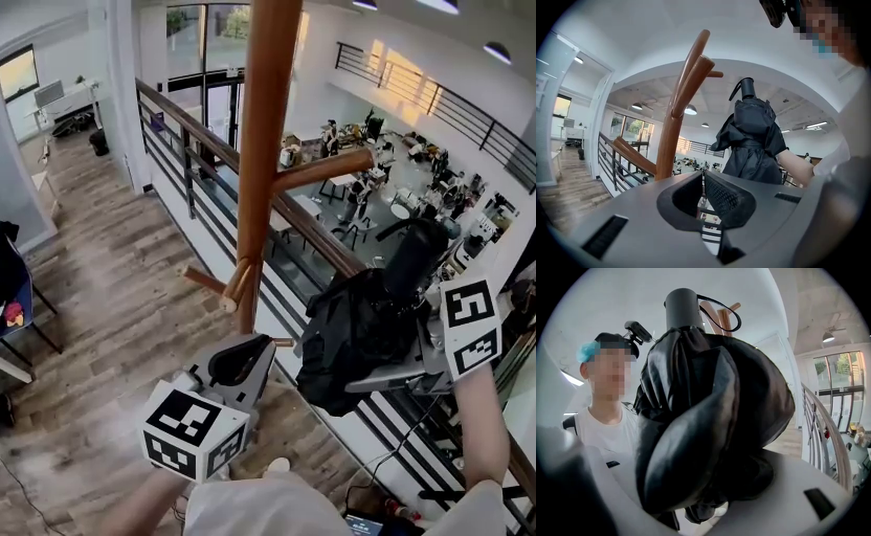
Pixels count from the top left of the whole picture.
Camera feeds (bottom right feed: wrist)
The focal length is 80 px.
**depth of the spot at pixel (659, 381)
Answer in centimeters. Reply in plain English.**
The camera is separated from the spot at pixel (659, 381) by 10 centimeters.

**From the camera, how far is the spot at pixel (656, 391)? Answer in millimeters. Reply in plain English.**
In this image, the depth of the spot at pixel (656, 391) is roughly 104 millimeters.

